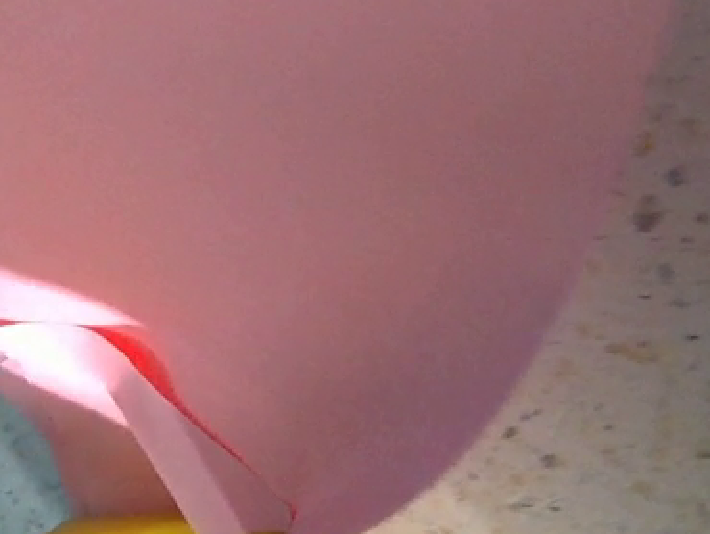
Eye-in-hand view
how far away is the spot at pixel (165, 406) from the spot at pixel (283, 123)
A: 13.3 centimeters
B: 28.4 centimeters
C: 6.2 centimeters
C
If I'm looking through this camera, how far away is the spot at pixel (102, 266)?
A: 16.3 centimeters
B: 33.6 centimeters
A
Who's farther from the camera here, the spot at pixel (611, 423) or the spot at pixel (165, 406)?
A: the spot at pixel (165, 406)
B: the spot at pixel (611, 423)
A
